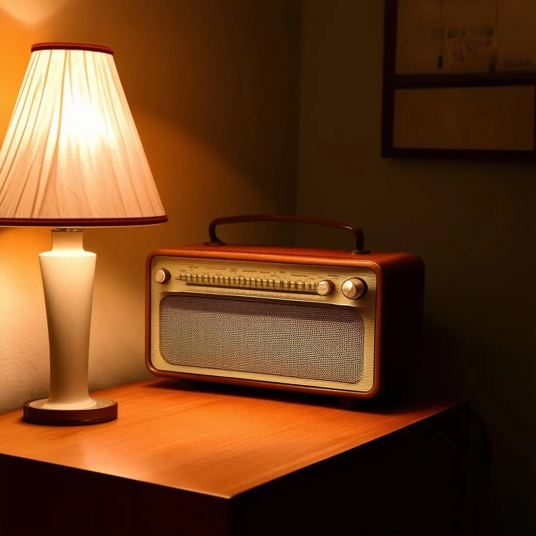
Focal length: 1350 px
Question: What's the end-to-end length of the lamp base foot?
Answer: about 0.11 m

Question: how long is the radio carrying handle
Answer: about 0.19 m

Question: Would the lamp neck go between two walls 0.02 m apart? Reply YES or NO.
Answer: NO

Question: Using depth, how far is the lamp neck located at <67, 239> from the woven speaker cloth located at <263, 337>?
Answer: about 0.29 m

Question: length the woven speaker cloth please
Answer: about 0.25 m

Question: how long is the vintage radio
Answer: about 0.34 m

